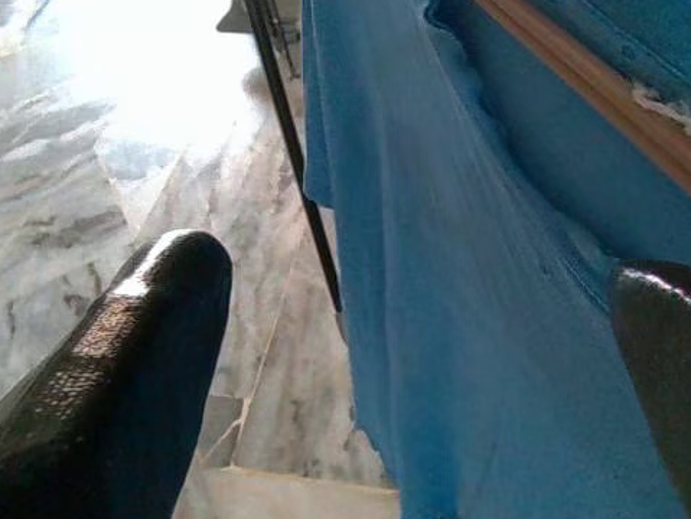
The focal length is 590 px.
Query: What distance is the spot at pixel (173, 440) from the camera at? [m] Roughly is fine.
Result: 0.08
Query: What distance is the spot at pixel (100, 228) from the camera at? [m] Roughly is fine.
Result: 1.08
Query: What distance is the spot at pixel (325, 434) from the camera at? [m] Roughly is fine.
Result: 0.80
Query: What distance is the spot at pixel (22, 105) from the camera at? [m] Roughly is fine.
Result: 1.35
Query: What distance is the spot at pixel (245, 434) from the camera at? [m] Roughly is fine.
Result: 0.81
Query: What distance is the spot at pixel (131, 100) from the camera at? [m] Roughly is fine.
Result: 1.30
